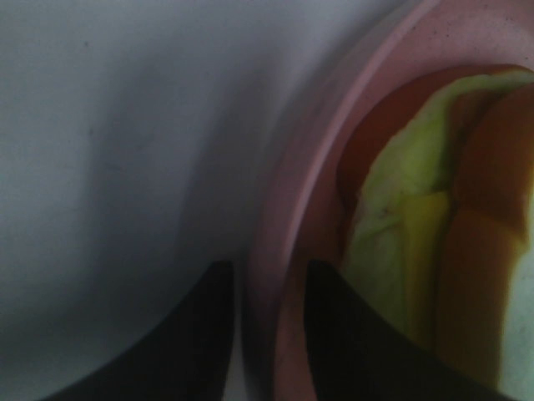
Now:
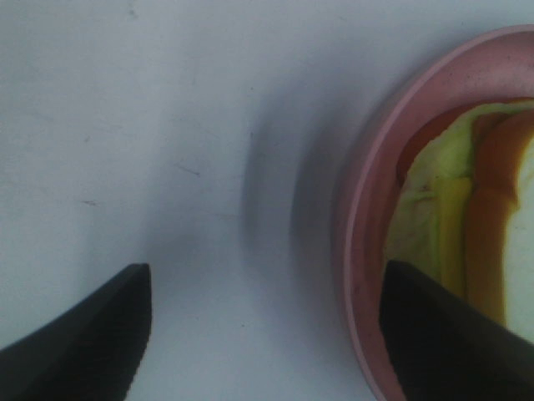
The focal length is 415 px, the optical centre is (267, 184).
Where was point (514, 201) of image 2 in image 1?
[521, 237]
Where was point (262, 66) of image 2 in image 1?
[102, 2]
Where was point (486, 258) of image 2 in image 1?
[478, 322]
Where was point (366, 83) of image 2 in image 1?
[289, 40]
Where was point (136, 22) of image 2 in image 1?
out of view
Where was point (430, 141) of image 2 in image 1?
[388, 136]
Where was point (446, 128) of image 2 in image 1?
[411, 114]
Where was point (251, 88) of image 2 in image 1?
[83, 44]
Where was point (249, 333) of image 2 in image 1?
out of view
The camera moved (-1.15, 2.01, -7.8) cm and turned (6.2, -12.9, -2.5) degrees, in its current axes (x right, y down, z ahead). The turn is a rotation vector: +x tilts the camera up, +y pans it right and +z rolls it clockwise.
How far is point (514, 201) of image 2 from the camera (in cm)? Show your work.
In image 1: (521, 237)
Lens distortion: small
Without the rotation = (521, 237) rotated by (-6.2, 12.9, 2.5) degrees = (678, 315)
Shift in x = 678 − 514 = 164 px
Pixels from centre = 678 − 267 = 411 px
Depth = (focal length × move right − pixels from centre × move ahead) / shift = (415 × (-1.15) − 411 × (-7.8)) / 164 = (-477.25 − (-3205.8)) / 164 = 2728.55 / 164 = 16.6 cm
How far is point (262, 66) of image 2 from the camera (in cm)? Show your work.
In image 1: (102, 2)
Lens distortion: small
Without the rotation = (102, 2) rotated by (-6.2, 12.9, 2.5) degrees = (213, 58)
Shift in x = 213 − 262 = -49 px
Pixels from centre = 213 − 267 = -54 px
Depth = (focal length × move right − pixels from centre × move ahead) / shift = (415 × (-1.15) − (-54) × (-7.8)) / (-49) = (-477.25 − 421.2) / (-49) = -898.45 / (-49) = 18.3 cm
